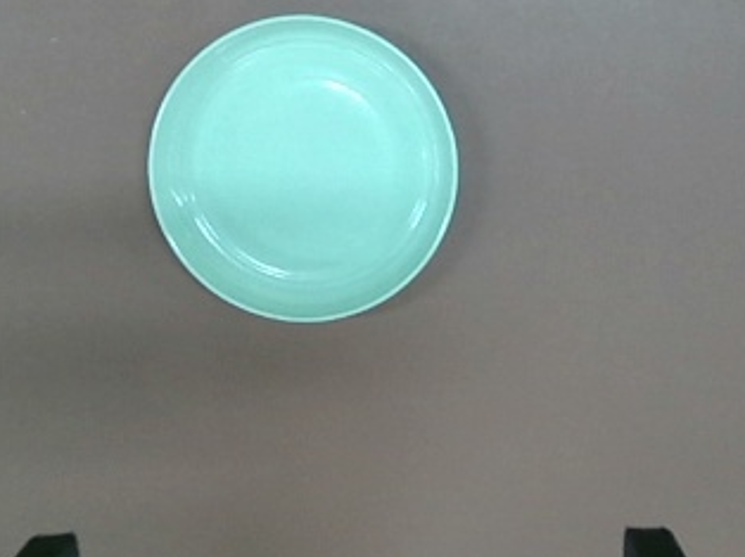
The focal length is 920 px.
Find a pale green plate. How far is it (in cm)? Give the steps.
Pixel: (300, 143)
Opposite edges: (150, 169), (456, 169)
Size in the image = 456 - 150 = 306 px
Real size ~ 19.8 cm
Distance = focal length * real size / size in the image = 920 * 19.8 / 306 = 59.5 cm
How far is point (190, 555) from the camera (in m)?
0.66
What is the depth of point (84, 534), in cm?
65.4
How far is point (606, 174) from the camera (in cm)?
61.6
